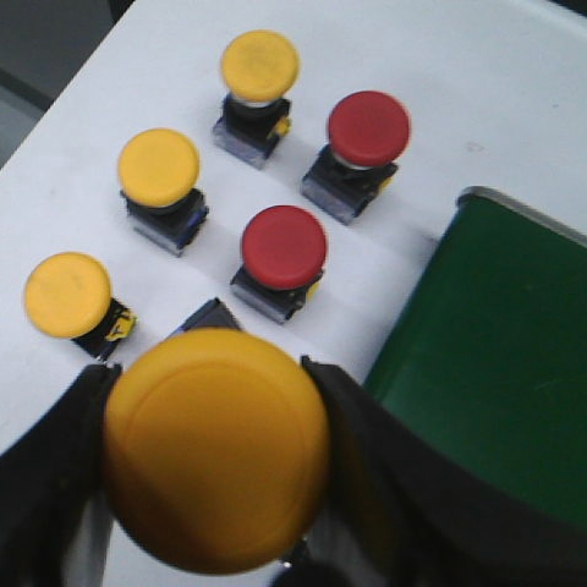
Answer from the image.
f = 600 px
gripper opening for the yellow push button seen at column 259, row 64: 3.6 cm
